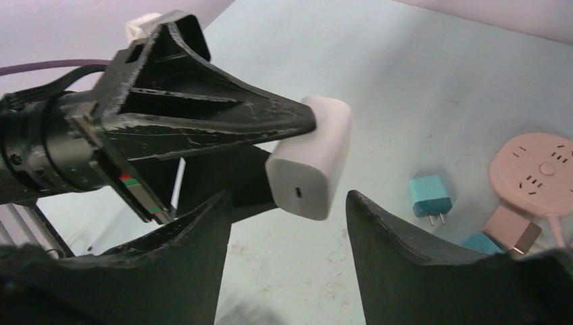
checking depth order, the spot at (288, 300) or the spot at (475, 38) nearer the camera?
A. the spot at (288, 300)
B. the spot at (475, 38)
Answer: A. the spot at (288, 300)
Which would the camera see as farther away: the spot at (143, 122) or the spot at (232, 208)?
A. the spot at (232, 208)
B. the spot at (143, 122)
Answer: A. the spot at (232, 208)
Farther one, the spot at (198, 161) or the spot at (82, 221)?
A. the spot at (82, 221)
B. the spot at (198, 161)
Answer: A. the spot at (82, 221)
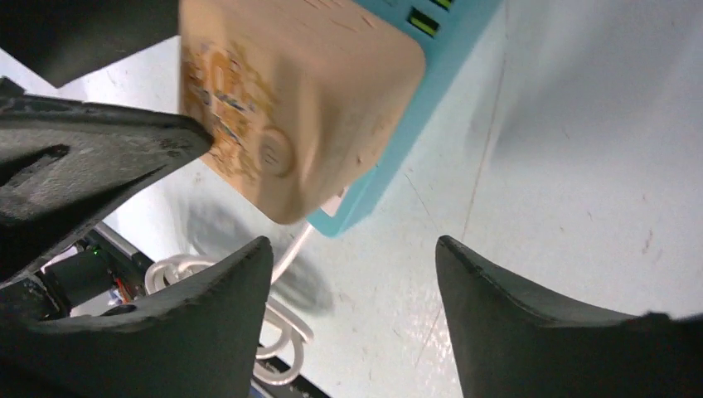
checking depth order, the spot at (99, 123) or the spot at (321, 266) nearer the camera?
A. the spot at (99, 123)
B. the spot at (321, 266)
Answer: A. the spot at (99, 123)
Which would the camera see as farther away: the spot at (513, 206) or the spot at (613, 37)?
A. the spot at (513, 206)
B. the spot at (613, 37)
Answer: A. the spot at (513, 206)
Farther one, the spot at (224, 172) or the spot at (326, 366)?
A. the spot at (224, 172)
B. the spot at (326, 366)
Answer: B. the spot at (326, 366)
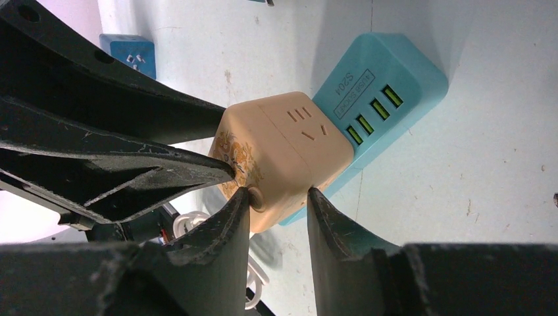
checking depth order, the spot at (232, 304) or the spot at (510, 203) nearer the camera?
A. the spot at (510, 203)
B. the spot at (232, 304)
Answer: B. the spot at (232, 304)
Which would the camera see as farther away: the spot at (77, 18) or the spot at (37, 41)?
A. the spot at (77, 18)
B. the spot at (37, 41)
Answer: A. the spot at (77, 18)
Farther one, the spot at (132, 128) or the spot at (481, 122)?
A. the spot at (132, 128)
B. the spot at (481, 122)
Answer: A. the spot at (132, 128)
